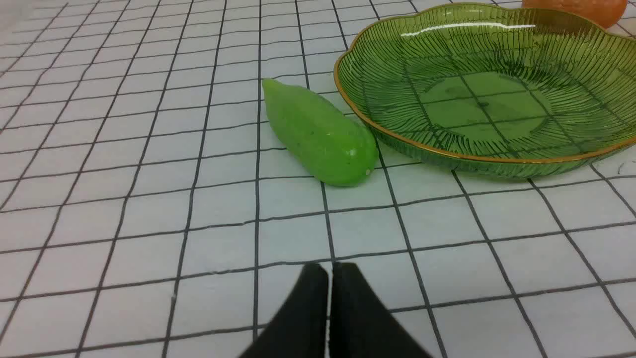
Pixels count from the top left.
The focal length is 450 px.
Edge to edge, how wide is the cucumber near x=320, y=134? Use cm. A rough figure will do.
5 centimetres
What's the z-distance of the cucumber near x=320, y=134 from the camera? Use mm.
305 millimetres
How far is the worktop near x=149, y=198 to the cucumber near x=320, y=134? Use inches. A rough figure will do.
5 inches
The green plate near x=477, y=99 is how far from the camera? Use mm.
396 millimetres
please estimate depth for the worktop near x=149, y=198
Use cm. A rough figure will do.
33 centimetres
